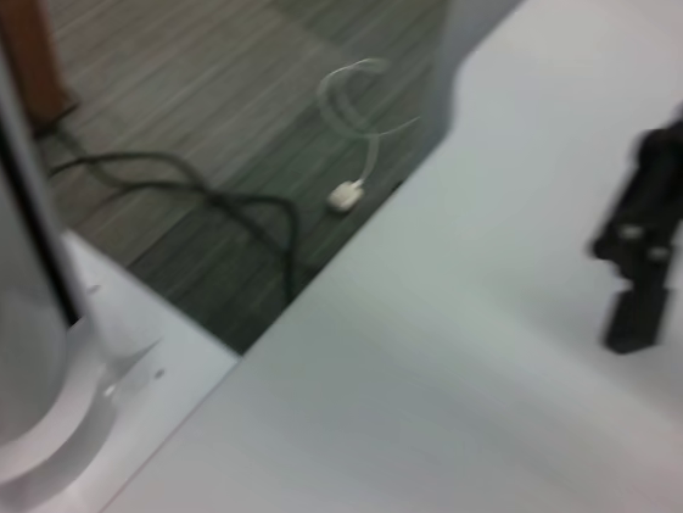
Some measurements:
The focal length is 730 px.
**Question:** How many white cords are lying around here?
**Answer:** There is one white cord.

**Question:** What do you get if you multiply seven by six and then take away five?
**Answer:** Thirty-seven

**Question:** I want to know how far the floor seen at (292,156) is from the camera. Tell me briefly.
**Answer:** About 138.0 centimetres from the camera.

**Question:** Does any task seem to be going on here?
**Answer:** No clear task is visible

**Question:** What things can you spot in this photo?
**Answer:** I can see pale smooth surfaces, a black jointed-looking object, dark cables, a white cord with a plug-like end, and a grey-brown floor.

